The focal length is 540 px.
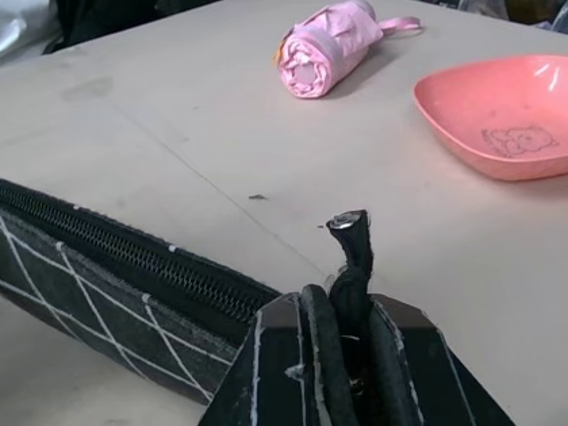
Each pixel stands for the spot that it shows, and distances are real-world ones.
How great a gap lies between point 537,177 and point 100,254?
0.282 meters

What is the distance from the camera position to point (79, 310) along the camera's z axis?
0.173 meters

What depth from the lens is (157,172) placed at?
40.0 centimetres

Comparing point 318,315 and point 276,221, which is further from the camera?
point 276,221

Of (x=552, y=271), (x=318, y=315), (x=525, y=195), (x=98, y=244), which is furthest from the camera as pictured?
(x=525, y=195)

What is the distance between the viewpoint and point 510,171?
32.9 cm

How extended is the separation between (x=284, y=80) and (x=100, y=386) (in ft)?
1.043

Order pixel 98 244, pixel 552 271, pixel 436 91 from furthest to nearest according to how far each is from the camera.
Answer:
pixel 436 91
pixel 552 271
pixel 98 244

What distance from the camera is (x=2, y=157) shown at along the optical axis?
1.468ft

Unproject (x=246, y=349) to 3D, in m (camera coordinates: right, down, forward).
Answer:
(-0.005, 0.019, 0.073)

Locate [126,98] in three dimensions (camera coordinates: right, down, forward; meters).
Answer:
(-0.152, -0.110, 0.521)

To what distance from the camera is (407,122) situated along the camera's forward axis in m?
0.424

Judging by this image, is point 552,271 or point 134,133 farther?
point 134,133

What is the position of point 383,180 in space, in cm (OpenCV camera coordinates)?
(6.7, -2.1, 36.2)

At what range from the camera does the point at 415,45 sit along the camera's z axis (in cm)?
54.5

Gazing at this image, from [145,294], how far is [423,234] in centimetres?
20.5

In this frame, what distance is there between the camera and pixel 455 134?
1.266ft

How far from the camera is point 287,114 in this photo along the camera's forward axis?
0.456 m

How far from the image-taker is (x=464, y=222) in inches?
12.43

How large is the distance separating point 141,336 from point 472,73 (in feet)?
1.153

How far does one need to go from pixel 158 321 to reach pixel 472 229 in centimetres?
22.0

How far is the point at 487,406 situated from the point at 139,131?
432mm

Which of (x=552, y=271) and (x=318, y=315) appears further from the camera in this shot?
(x=552, y=271)
